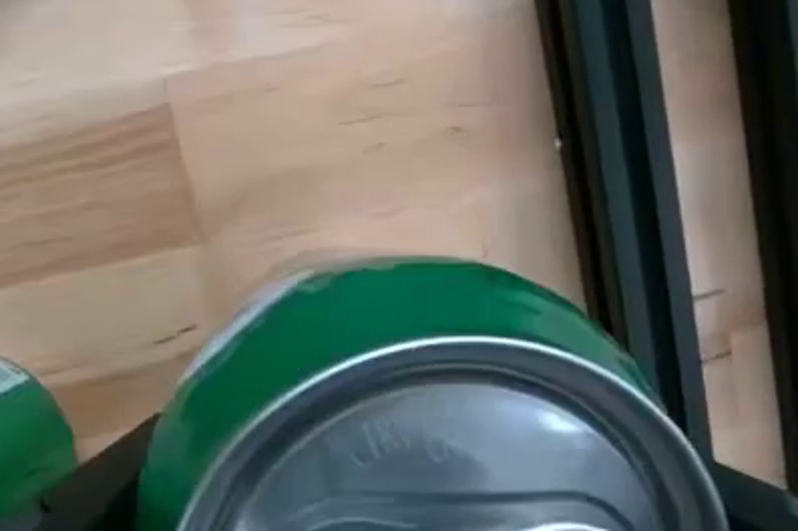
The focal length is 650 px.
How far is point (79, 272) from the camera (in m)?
0.167
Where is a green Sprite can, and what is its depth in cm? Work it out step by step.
Pixel: (435, 521)
Edge pixels: (143, 473), (706, 473)
Apparent size = 706 − 143 = 563 px
Actual size ≈ 6.1 cm
Distance = focal length × actual size ÷ apparent size = 650 × 6.1 ÷ 563 = 7.0 cm
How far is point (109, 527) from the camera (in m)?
0.072
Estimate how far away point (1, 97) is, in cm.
15.8
